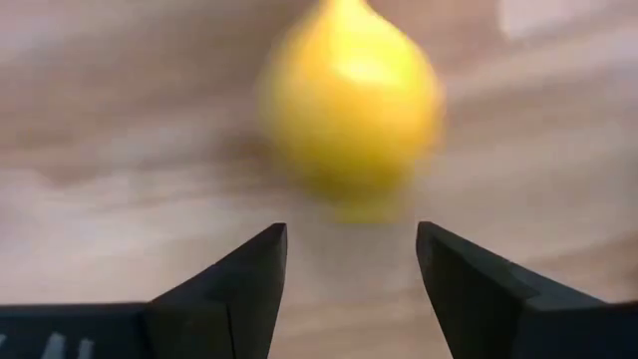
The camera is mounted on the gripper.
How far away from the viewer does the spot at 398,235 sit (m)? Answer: 0.119 meters
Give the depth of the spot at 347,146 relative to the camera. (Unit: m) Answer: 0.085 meters
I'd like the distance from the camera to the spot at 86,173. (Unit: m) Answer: 0.123 meters
